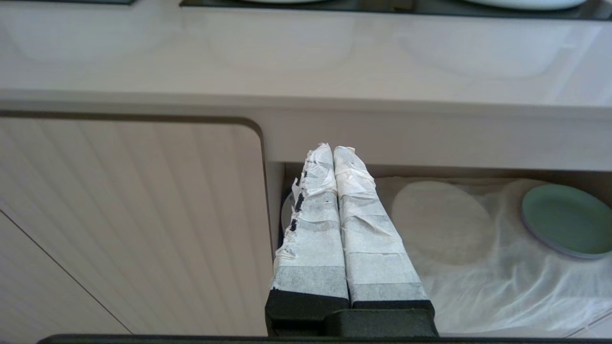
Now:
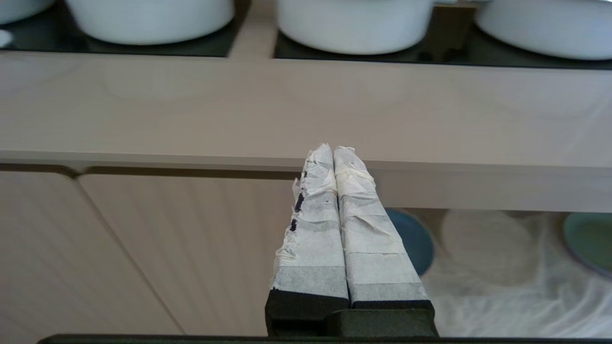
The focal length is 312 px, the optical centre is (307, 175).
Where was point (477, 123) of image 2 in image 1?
[386, 64]
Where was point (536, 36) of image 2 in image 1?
out of view
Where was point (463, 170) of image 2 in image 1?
[355, 110]
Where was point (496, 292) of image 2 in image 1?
[444, 271]
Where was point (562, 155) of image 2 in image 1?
[474, 94]
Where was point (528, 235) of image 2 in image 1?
[485, 213]
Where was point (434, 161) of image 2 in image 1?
[319, 97]
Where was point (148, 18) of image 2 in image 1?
out of view
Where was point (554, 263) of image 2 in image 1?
[510, 242]
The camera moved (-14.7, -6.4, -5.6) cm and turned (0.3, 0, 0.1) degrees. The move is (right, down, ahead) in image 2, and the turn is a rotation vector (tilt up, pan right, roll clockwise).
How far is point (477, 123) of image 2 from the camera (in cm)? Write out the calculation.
In image 1: (386, 64)
Lens distortion: small
Corrected for the turn = (386, 64) rotated by (-0.3, 0, -0.1) degrees = (386, 66)
Disparity in x = 386 − 477 = -91 px
Pixels from centre = 386 − 307 = 79 px
Depth = (focal length × move right − pixels from centre × move ahead) ÷ disparity = (312 × (-14.7) − 79 × (-5.6)) ÷ (-91) = (-4586.4 − (-442.4)) ÷ (-91) = -4144 ÷ (-91) = 45.5 cm
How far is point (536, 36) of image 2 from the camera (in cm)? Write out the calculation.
In image 1: out of view, so can't triangulate
Depth ≈ 60.6 cm
